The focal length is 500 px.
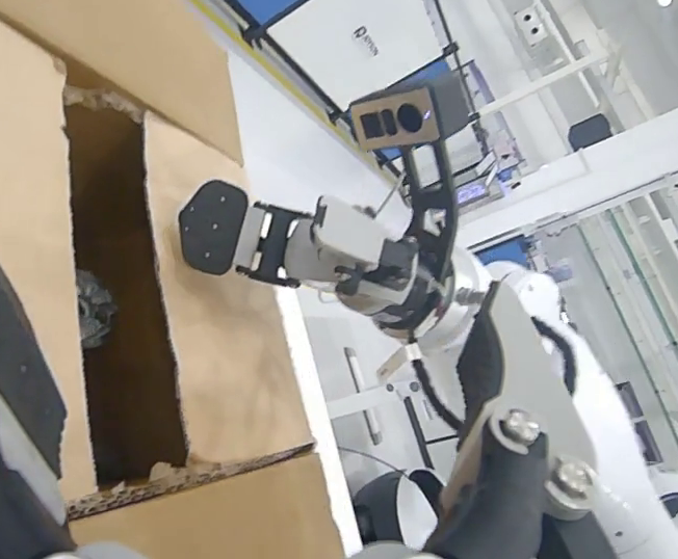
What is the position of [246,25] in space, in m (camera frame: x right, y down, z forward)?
(-0.568, -1.619, 3.041)

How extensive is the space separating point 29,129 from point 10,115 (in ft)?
0.034

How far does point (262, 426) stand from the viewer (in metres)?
0.314

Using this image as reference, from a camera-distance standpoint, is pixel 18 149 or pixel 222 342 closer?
pixel 18 149

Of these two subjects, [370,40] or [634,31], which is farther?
[634,31]

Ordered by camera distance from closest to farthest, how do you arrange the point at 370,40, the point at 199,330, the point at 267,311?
1. the point at 199,330
2. the point at 267,311
3. the point at 370,40

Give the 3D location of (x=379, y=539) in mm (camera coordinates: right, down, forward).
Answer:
(139, 917, 1809)

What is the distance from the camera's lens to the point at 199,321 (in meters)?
0.294

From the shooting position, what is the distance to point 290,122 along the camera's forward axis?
3.455 meters

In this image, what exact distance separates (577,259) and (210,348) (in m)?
9.631

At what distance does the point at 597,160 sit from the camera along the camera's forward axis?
750.1cm

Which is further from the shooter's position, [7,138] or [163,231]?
[163,231]

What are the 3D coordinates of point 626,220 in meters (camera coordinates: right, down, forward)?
(4.521, -0.938, 8.634)

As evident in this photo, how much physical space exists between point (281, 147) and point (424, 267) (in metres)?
2.891

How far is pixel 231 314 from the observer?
0.331m

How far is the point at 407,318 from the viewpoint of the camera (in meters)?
0.327

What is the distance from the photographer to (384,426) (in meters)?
2.865

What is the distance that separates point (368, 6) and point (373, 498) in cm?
297.5

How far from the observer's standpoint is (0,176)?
0.616 ft

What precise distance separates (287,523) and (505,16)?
8480mm

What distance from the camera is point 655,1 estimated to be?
7518mm

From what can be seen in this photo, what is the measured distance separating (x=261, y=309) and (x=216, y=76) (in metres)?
0.216

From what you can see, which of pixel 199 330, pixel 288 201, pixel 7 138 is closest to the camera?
pixel 7 138
